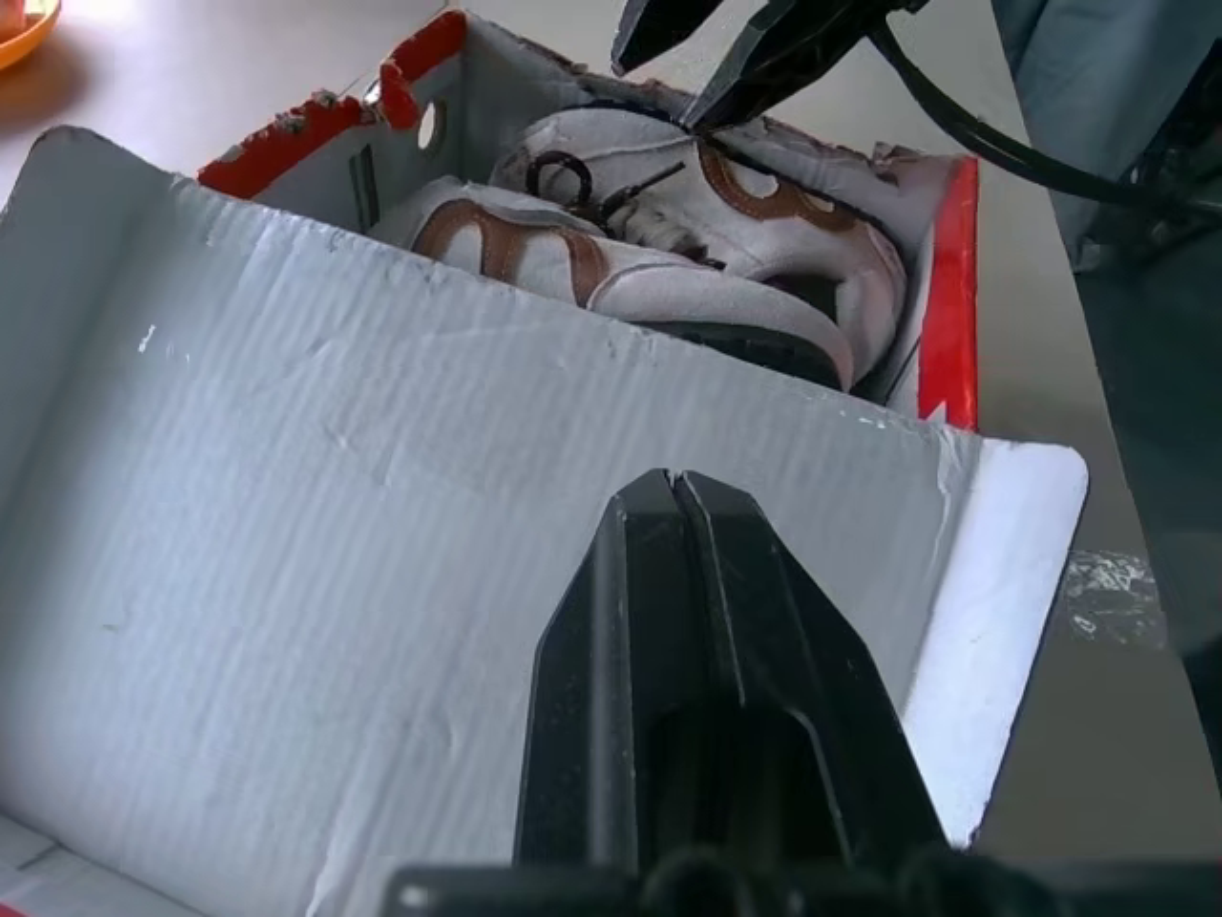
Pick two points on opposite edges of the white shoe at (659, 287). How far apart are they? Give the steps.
Actual size ≈ 12.6 cm
Opposite edges: (405, 202), (850, 351)
Apparent size = √((850 - 405)² + (351 - 202)²) = 469 px
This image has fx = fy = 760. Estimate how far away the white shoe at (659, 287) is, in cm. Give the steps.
Distance from the camera = focal length · actual size / apparent size = 760 · 12.6 / 469 = 20.4 cm
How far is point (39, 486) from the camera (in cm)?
14.5
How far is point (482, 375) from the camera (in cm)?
14.2
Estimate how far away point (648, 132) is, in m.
0.217
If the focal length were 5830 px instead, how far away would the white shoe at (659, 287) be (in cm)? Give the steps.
Distance from the camera = focal length · actual size / apparent size = 5830 · 12.6 / 469 = 156.6 cm
